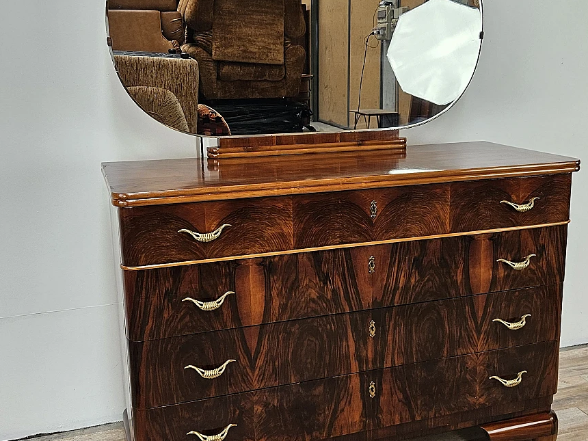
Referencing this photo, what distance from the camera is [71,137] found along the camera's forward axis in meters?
1.98

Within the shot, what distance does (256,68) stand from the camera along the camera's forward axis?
75.6 inches

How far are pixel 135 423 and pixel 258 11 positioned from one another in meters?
1.11

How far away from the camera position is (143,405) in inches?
63.3

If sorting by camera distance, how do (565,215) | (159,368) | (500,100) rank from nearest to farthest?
(159,368), (565,215), (500,100)

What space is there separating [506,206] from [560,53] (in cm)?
88

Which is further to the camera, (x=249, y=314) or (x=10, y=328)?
(x=10, y=328)

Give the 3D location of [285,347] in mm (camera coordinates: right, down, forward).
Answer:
(-20, 308, 1686)

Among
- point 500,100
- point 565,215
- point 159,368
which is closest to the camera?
point 159,368

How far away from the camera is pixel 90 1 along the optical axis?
1.92 m

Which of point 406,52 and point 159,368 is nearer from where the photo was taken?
point 159,368

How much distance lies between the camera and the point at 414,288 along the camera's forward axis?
1769 mm

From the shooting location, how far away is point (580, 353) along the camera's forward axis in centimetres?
262

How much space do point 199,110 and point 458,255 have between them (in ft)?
2.59

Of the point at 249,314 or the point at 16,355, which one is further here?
the point at 16,355

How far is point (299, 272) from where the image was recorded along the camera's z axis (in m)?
1.65

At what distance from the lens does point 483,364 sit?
6.19 feet

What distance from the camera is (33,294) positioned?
204cm

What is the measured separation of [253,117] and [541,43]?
1.11 metres

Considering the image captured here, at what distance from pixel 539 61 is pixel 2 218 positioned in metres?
1.80

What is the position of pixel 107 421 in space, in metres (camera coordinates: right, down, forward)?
(-0.59, 0.63, 2.20)

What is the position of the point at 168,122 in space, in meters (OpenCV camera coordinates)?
(-0.34, -0.26, 1.87)

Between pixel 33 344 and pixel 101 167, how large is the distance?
57 centimetres
